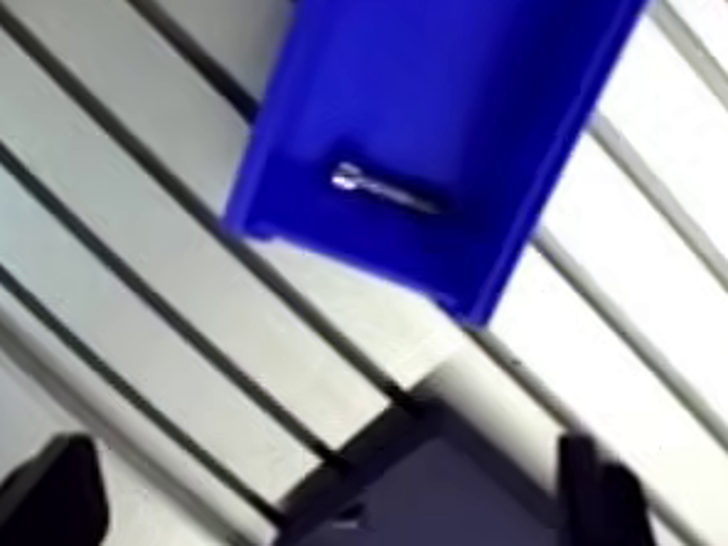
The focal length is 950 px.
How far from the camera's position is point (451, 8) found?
0.362m

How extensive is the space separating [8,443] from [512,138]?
29.8 centimetres

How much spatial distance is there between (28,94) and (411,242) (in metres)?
0.185

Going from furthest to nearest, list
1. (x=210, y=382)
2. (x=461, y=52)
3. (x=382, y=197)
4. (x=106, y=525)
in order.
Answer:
(x=210, y=382), (x=382, y=197), (x=461, y=52), (x=106, y=525)

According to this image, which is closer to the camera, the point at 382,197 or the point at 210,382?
the point at 382,197

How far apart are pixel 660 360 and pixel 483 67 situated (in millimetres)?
158

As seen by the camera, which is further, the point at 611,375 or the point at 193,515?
the point at 193,515

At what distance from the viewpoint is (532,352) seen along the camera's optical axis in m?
0.415

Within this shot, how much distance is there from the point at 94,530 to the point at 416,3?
0.257 m

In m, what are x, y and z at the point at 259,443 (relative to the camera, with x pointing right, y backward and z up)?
(-0.052, -0.456, -0.083)

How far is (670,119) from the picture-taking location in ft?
1.200

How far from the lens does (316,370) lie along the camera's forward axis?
0.435m

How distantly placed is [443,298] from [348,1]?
0.125m

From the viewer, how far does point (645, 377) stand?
1.350ft

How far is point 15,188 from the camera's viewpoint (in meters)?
0.420

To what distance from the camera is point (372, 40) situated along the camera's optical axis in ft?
1.217

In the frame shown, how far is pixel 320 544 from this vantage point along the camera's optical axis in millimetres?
468

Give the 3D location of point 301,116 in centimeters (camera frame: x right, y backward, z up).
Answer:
(-2.6, -38.6, 6.4)

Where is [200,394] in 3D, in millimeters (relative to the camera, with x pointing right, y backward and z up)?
(-80, -450, -58)

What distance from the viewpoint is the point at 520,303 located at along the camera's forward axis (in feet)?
1.335

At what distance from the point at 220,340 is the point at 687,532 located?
0.836 feet

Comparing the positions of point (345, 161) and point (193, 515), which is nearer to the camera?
point (345, 161)

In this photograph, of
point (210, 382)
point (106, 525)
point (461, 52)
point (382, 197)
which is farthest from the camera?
point (210, 382)
